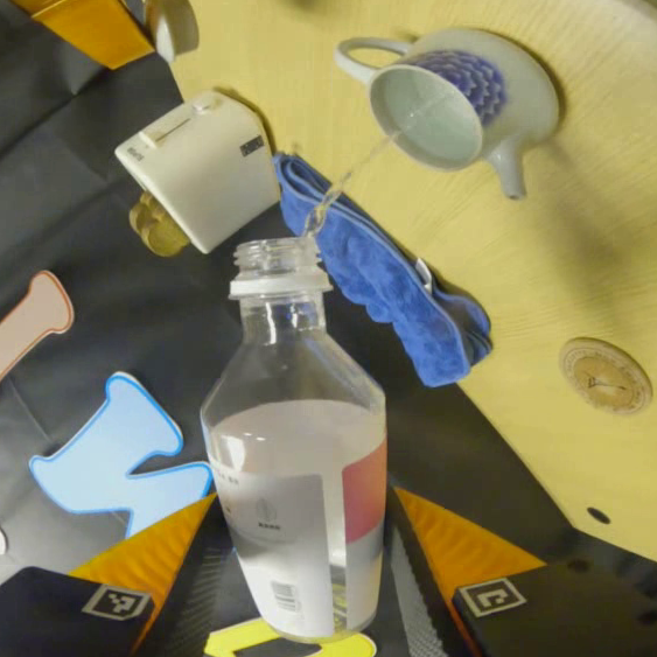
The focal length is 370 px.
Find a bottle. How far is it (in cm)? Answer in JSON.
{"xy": [292, 409], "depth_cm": 9.8}
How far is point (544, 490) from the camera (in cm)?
49.9
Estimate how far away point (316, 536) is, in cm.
9.6
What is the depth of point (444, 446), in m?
0.51
